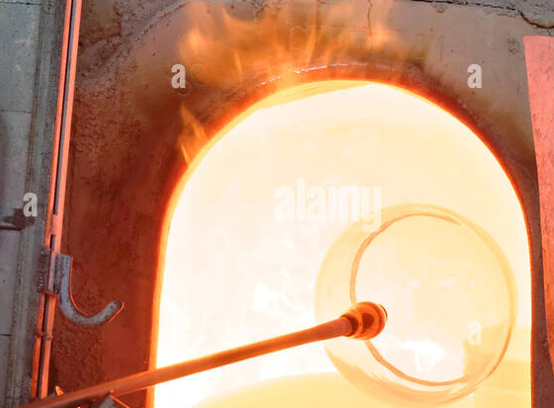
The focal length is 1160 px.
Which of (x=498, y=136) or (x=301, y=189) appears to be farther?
(x=301, y=189)

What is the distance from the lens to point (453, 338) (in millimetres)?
7249

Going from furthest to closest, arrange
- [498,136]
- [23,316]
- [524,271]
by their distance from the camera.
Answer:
[524,271] → [498,136] → [23,316]

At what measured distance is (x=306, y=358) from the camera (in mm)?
7592

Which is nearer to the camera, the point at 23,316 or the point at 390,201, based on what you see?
the point at 23,316

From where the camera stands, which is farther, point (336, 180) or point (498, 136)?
point (336, 180)

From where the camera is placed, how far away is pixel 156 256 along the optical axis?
5274 millimetres

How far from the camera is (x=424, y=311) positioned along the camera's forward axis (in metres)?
7.36

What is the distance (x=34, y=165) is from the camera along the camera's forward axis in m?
3.88

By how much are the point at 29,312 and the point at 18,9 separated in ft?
3.30

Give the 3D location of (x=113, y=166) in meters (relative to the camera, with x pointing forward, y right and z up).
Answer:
(5.30, -0.74, 0.17)

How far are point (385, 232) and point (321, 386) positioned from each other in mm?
1092

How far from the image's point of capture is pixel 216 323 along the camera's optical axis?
7100mm

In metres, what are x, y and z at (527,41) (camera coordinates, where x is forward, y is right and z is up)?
(4.74, 1.03, 0.67)

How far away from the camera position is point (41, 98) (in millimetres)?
3888

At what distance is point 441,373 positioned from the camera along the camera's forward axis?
719cm

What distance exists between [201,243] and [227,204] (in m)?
0.30

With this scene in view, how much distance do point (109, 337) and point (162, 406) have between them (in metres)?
1.46

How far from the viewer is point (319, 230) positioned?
290 inches

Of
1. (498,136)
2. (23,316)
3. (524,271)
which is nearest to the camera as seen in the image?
(23,316)

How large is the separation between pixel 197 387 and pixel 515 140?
2.87 meters

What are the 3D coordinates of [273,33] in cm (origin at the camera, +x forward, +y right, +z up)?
(525, -2, 77)

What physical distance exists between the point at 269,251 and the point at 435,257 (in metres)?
1.06
